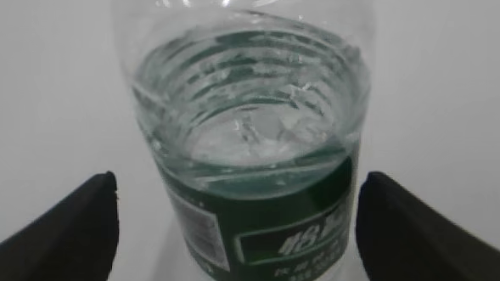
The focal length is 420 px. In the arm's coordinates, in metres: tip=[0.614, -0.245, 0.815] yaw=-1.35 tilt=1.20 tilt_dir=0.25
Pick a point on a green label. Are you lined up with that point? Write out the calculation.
Green label: at (266, 245)
Spot straight below the gripper: (243, 262)
Offset right in the image: about 0.008 m
Offset up in the image: about -0.020 m (as if seen from straight overhead; perspective puts the point's pixel above the landing spot)
Image right, in the arm's axes = (cos(yaw), sin(yaw)) = (cos(-1.35), sin(-1.35)) = (0.219, -0.976)
Image up, in the arm's axes = (-sin(yaw), cos(yaw)) = (0.976, 0.219)
Move = offset right * image right + offset up * image up = 0.008 * (0.219, -0.976) + (-0.020) * (0.976, 0.219) = (-0.018, -0.012) m
Goal = tip + move = (0.614, -0.245) + (-0.018, -0.012) = (0.596, -0.257) m
Length of the move = sqrt((-0.018)^2 + (-0.012)^2) = 0.022 m
Lined up (within 0.02 m)? 0.022 >= 0.02, so no
